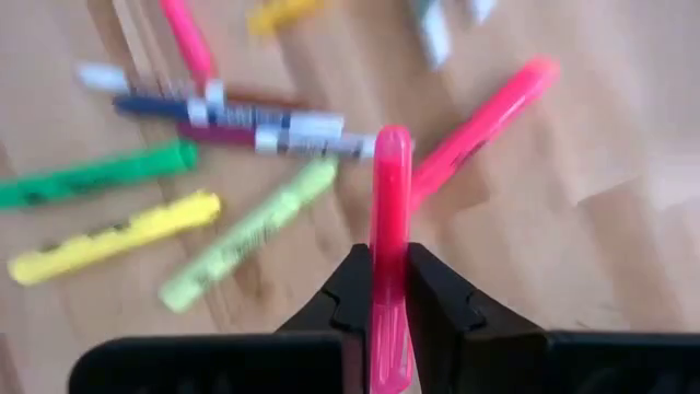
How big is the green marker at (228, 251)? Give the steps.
True size ≈ 12.9 cm
Edges: (166, 305), (336, 161)
Apparent size = √((336 - 166)² + (305 - 161)²) = 223 px
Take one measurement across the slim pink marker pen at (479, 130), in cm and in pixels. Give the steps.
True size ≈ 1.6 cm
Edges: (469, 119), (488, 140)
Apparent size = √((488 - 469)² + (140 - 119)²) = 28 px
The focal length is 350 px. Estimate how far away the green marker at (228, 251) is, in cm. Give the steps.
Depth = focal length · true size / apparent size = 350 · 12.9 / 223 = 20.2 cm
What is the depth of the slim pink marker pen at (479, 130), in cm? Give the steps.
Depth = focal length · true size / apparent size = 350 · 1.6 / 28 = 20.0 cm
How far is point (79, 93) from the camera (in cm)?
21.6
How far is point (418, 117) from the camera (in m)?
0.21
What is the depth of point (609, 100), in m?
0.20
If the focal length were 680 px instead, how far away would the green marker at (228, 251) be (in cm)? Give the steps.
Depth = focal length · true size / apparent size = 680 · 12.9 / 223 = 39.3 cm
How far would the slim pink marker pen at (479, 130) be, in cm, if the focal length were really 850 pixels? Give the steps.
Depth = focal length · true size / apparent size = 850 · 1.6 / 28 = 48.6 cm
